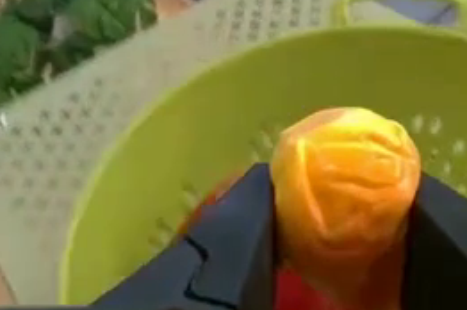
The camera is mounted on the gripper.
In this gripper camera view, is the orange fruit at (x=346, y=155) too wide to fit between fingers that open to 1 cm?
yes
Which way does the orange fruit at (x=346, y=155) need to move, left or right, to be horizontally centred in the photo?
left
